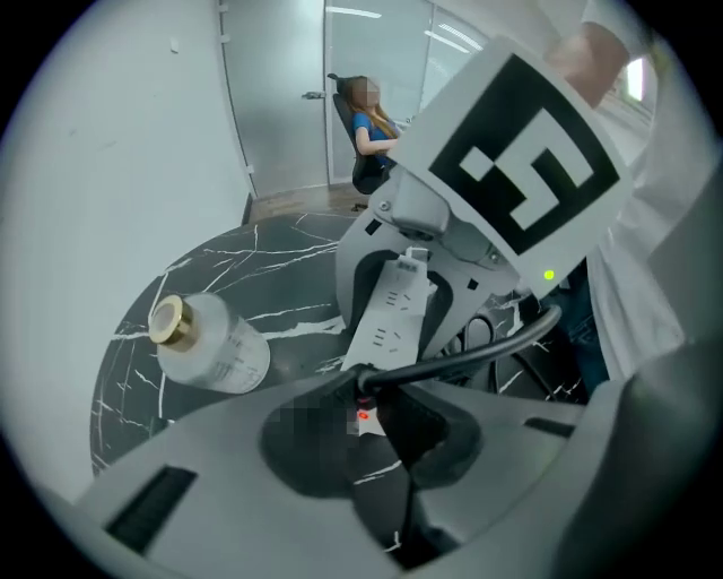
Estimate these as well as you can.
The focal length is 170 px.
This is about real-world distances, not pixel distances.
(1) Quick check: how far is point [366, 186] from point [289, 207]? Round it. Reply in plain English.
Solution: From point [366, 186] to point [289, 207] it is 36 inches.
(2) Depth-wise, point [458, 248] or point [366, 186]: which comes first? Reply in plain English.
Solution: When point [458, 248] and point [366, 186] are compared by distance to the camera, the closer is point [458, 248].
(3) In this picture, how far from the camera is point [313, 372]? Round it. Reply in plain English.
Solution: The distance between the lens and point [313, 372] is 6 inches.
(4) Guess how far point [246, 338] is from the lens. Round it. Reply in plain English.
Solution: From where the picture was taken, point [246, 338] is about 4 inches away.
(5) Of point [207, 267] and point [289, 207], is the latter farther from the camera? (Y/N)
Solution: Y
